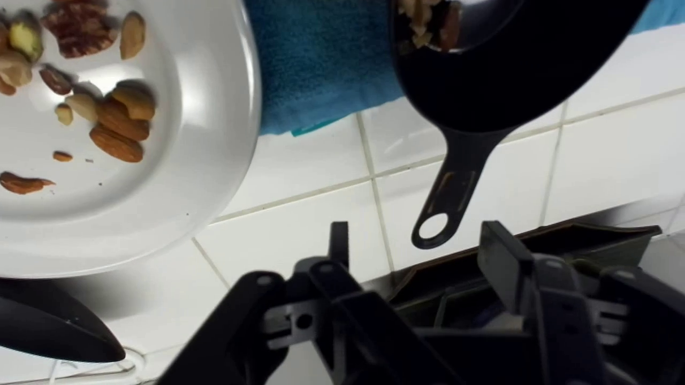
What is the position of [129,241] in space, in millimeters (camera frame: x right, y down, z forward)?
(-107, 23, 195)

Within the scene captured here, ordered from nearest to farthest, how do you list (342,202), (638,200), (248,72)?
(248,72) → (342,202) → (638,200)

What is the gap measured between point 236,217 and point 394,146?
9.7cm

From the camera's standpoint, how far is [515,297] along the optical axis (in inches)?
5.33

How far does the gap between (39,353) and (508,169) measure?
0.301 metres

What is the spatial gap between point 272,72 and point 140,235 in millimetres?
104

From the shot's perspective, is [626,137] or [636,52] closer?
[636,52]

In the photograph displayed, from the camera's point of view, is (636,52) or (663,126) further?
(663,126)

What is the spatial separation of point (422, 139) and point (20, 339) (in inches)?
9.95

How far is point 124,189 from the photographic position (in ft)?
0.597

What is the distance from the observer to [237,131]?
6.35 inches

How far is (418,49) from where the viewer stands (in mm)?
164

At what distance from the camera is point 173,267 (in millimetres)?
243

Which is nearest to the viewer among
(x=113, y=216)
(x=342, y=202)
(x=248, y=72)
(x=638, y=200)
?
(x=248, y=72)

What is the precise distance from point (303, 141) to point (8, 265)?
0.155 metres

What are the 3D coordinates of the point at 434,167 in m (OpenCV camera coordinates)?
(0.051, -0.016, 0.223)

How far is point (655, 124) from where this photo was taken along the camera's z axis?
0.230m

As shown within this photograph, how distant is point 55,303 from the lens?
0.682 ft

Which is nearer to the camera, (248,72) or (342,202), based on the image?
(248,72)

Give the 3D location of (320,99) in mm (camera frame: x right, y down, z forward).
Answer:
(-11, -43, 175)

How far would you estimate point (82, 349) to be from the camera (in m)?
0.230

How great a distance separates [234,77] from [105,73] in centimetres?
5.0

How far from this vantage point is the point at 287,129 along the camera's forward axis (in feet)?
0.597
